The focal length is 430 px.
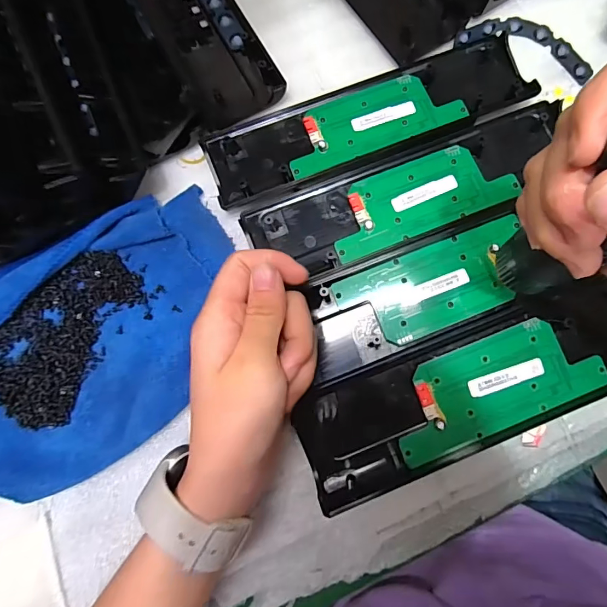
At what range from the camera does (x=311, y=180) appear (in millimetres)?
309

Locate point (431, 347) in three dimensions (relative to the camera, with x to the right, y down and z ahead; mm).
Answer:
(85, 27, 282)

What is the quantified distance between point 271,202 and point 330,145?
6.0 cm

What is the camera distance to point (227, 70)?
0.335 m

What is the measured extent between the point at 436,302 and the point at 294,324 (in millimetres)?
103

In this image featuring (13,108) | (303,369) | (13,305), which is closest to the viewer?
(303,369)

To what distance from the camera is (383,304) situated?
28.8 cm

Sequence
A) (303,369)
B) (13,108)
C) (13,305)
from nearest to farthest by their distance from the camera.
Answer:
(303,369), (13,108), (13,305)

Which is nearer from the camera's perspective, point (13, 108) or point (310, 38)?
point (13, 108)

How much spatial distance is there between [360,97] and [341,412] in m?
0.227

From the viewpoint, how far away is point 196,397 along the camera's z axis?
0.226 m

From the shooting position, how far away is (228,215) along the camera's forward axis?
0.320 metres

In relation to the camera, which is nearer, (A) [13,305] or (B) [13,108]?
(B) [13,108]

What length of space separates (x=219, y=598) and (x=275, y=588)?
3.2cm

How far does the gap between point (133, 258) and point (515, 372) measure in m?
0.268

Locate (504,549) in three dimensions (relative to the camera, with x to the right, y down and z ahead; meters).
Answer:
(0.166, 0.197, 0.365)

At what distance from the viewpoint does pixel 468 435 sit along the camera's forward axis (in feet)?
0.880

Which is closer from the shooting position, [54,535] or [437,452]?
[437,452]

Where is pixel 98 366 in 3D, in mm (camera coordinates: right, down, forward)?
(-130, 38, 310)

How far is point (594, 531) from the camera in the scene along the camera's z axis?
1.390 feet

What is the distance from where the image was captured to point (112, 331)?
1.031ft

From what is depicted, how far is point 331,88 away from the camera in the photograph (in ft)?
1.067

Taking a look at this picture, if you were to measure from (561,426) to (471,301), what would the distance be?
0.097 metres
